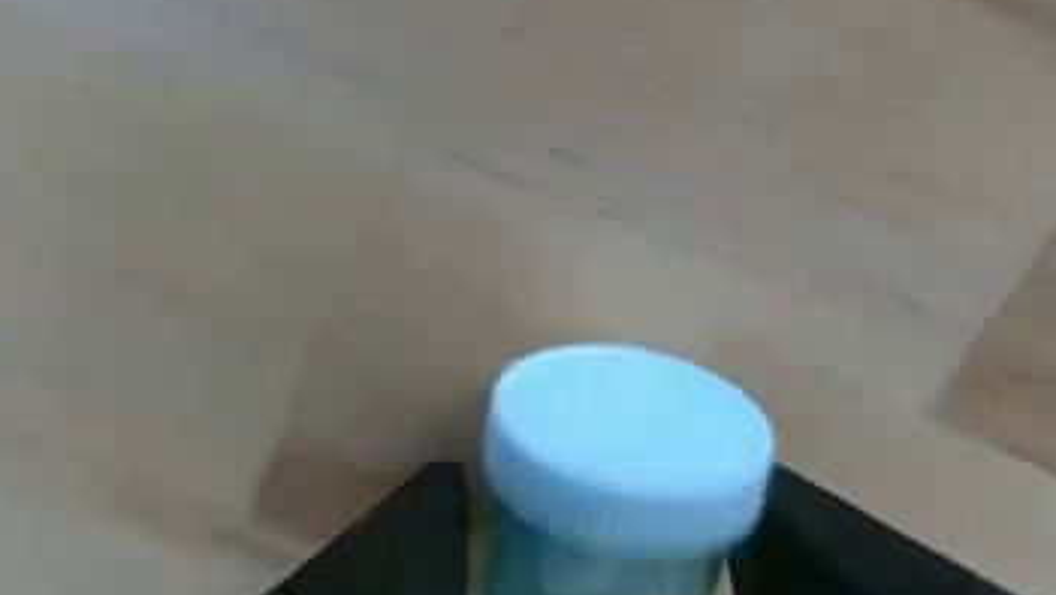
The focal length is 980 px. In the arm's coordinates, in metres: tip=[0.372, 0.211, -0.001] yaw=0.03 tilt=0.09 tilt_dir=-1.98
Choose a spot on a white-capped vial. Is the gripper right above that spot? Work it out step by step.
White-capped vial: at (632, 445)
Where the gripper would land: (613, 495)
Error right in the picture: about 0.000 m
Error up in the picture: about 0.015 m
Picture right, in the arm's axes = (cos(yaw), sin(yaw)) = (cos(0.03), sin(0.03)) = (1.000, 0.030)
Picture up, in the arm's axes = (-sin(yaw), cos(yaw)) = (-0.030, 1.000)
Move = error right * picture right + error up * picture up = 0.000 * (1.000, 0.030) + 0.015 * (-0.030, 1.000) = (0.000, 0.015) m
Target = tip + move = (0.372, 0.211) + (0.000, 0.015) = (0.372, 0.226) m
Distance to move = sqrt(0.000^2 + 0.015^2) = 0.015 m
Lined up (within 0.02 m)? 0.015 < 0.02, so yes
